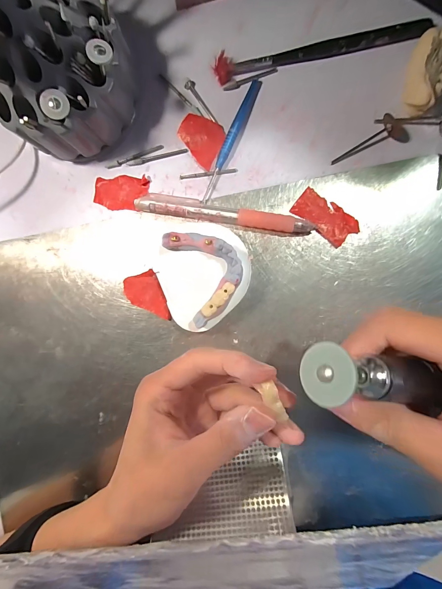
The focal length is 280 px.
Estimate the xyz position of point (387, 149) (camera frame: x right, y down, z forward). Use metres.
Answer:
(0.121, -0.105, 0.205)

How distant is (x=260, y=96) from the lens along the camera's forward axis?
0.701 ft

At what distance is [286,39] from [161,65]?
9.5cm

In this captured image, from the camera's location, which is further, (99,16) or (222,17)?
(222,17)

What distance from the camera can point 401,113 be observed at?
204mm

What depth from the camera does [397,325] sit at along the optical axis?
0.121m

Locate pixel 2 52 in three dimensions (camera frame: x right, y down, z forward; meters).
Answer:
(-0.119, -0.132, 0.154)

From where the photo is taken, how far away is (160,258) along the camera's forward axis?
0.689 feet

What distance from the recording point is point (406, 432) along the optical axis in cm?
11.7

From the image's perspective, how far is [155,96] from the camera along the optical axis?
0.219 m

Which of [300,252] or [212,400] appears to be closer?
[212,400]

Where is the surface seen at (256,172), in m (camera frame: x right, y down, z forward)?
(0.027, -0.093, 0.216)

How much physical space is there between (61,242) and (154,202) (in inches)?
3.46

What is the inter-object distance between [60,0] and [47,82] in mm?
42

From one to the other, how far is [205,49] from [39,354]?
27.5 centimetres

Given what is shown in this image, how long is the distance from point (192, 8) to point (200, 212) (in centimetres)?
15.4

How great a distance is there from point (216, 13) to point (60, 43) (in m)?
0.121

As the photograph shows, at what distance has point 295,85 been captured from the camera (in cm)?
21.2

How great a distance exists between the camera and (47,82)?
0.542ft

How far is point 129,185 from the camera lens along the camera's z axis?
225 mm
